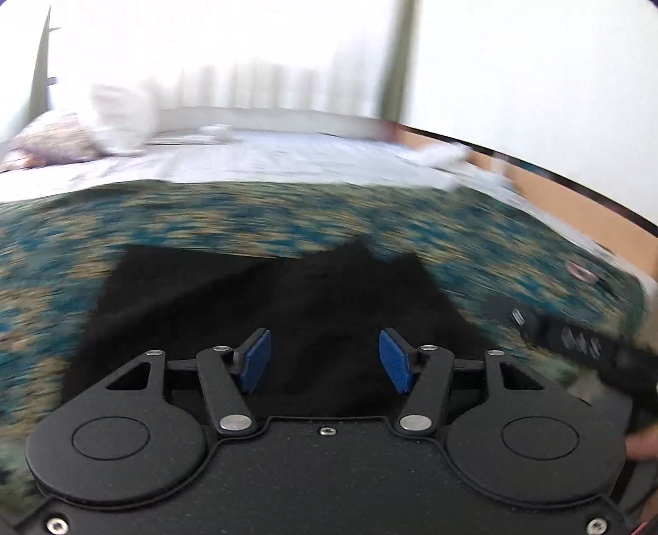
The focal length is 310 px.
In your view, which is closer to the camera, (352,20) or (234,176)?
(234,176)

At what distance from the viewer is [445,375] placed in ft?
0.262

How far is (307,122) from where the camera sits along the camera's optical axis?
1.735 metres

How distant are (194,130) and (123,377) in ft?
5.616

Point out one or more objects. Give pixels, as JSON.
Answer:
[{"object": "black pants", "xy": [265, 322]}]

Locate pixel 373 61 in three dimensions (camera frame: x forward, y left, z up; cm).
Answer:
(163.3, -28.3, 125.2)

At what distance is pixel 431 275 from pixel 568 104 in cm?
97.8

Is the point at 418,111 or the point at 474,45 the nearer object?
the point at 474,45

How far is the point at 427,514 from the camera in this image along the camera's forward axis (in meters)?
0.035

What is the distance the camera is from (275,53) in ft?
4.774

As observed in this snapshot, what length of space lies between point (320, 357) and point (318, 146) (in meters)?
1.232

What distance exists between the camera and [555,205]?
0.856 meters

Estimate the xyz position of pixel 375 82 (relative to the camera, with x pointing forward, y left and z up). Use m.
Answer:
(1.709, -0.299, 1.130)

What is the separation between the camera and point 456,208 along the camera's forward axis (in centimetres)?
67.8

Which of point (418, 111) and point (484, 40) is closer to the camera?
point (484, 40)

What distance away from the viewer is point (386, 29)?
1536 mm

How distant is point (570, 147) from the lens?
761 mm

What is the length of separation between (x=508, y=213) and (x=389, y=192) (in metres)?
0.306
